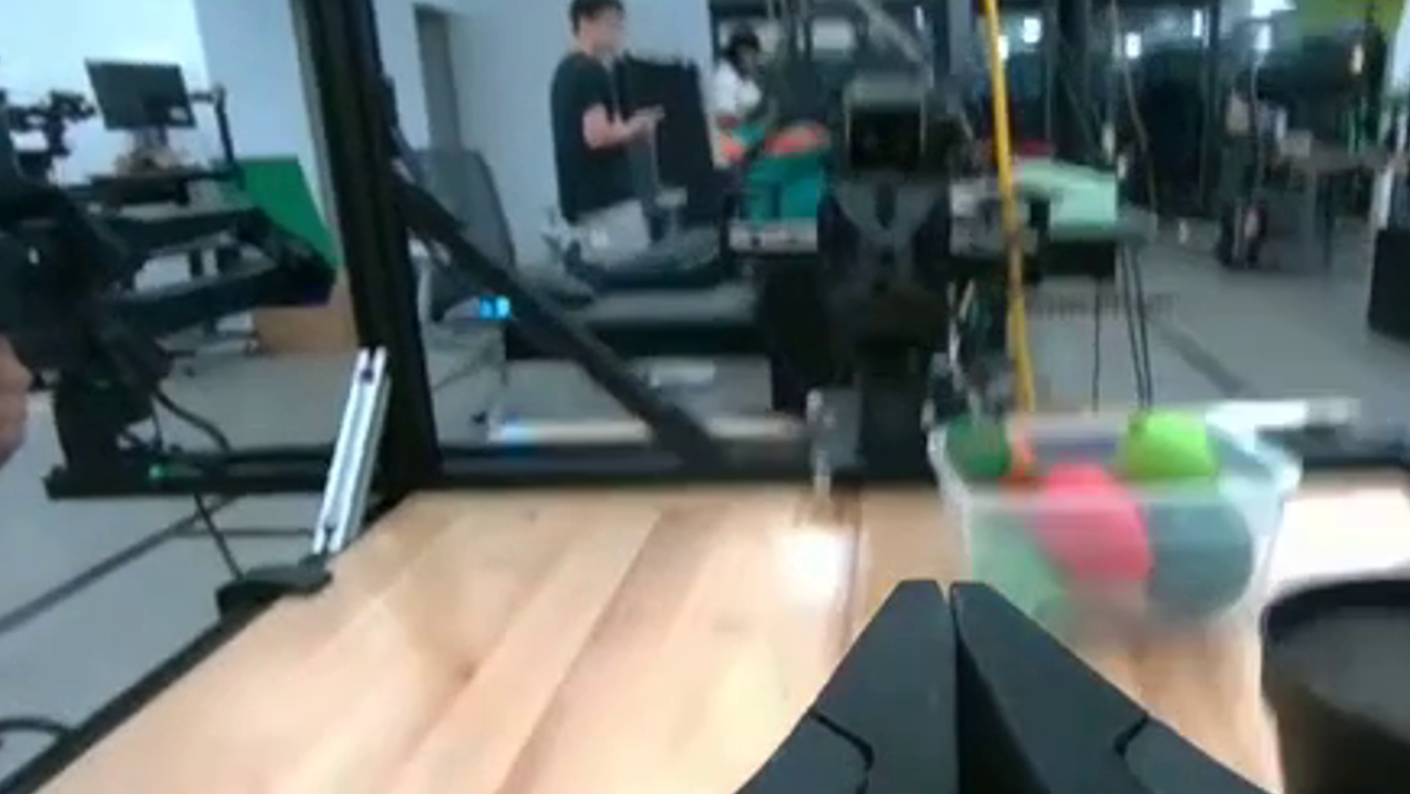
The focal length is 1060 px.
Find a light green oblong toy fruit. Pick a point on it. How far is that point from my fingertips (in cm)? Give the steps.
Where the fingertips would meet: at (962, 624), depth ≈ 10.9 cm
Light green oblong toy fruit: at (1168, 442), depth ≈ 55.5 cm
Forward = object depth - fingertip depth = 55.5 - 10.9 = 44.6 cm
Right of the fingertips ≈ 15.2 cm
Down from the fingertips ≈ -2.0 cm
Distance = sqrt(forward^2 + right^2 + down^2) = sqrt(44.6^2 + 15.2^2 + (-2.0)^2) = 47.2 cm
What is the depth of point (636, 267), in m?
1.285
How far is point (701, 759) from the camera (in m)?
0.438
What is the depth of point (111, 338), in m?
0.749
